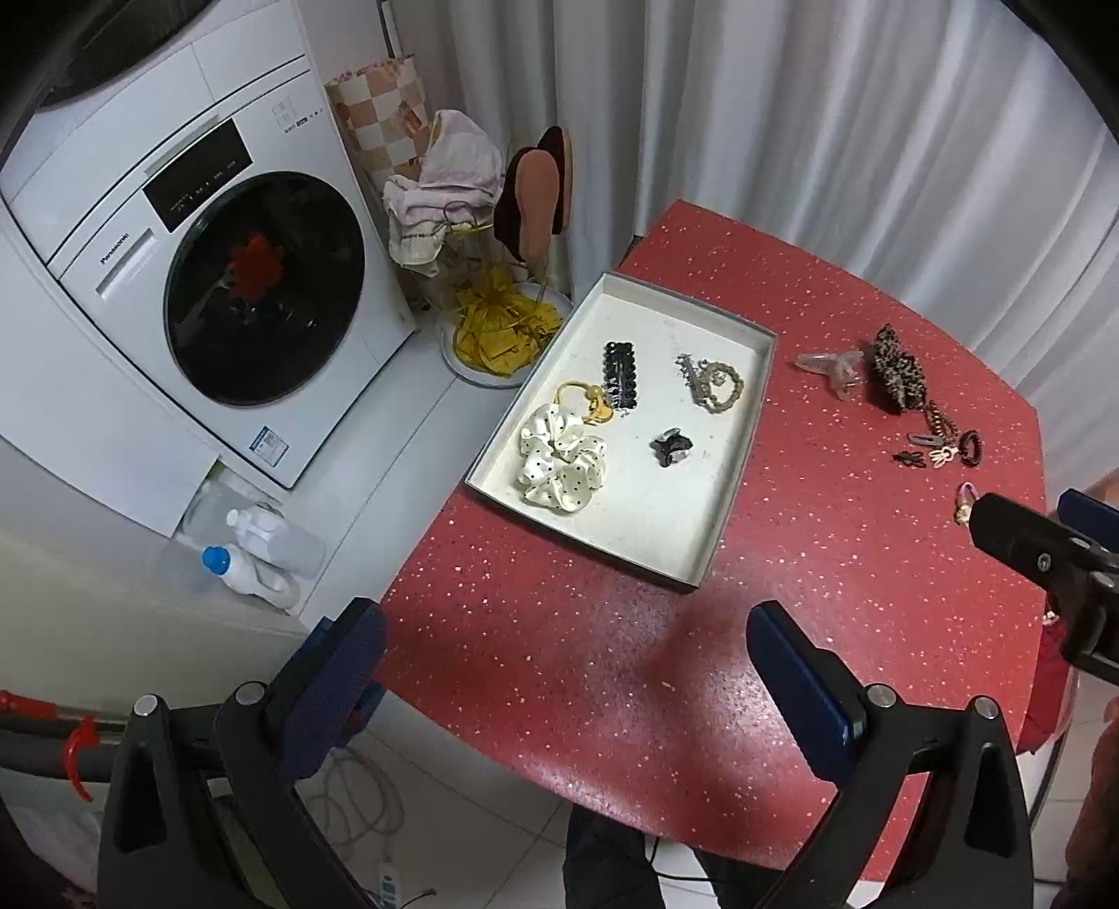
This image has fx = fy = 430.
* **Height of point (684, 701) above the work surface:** 0 mm
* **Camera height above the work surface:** 355 mm
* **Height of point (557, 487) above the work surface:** 35 mm
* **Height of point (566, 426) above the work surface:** 36 mm
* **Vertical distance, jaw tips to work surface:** 222 mm
